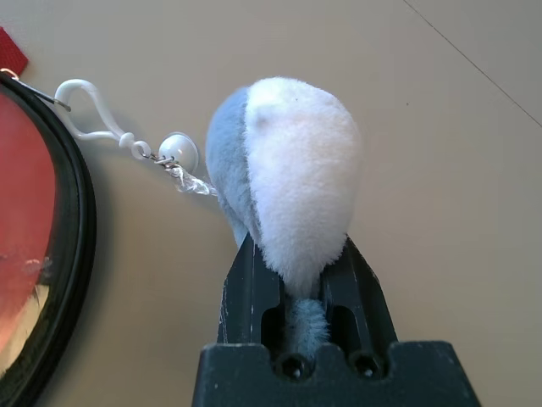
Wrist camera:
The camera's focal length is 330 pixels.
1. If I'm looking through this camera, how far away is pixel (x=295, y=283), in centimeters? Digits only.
9.3
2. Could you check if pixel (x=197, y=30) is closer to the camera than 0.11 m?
nope
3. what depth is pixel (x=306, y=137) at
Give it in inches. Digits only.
3.9
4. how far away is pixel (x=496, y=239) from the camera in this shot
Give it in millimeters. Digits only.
217
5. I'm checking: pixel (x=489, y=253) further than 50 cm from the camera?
nope
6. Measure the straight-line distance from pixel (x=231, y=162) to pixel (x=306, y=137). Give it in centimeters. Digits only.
2.5
